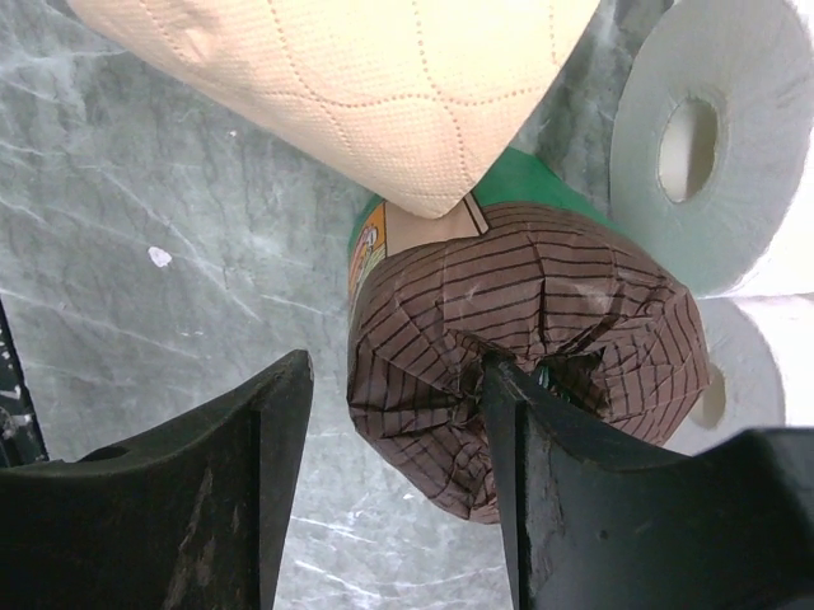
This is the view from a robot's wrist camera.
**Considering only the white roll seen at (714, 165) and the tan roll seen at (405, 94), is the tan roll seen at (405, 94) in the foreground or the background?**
the foreground

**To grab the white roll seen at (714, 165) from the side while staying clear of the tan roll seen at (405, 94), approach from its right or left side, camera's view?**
right

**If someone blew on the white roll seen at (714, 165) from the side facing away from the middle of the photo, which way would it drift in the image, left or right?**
left

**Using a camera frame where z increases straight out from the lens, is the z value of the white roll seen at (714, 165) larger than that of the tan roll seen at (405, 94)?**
yes

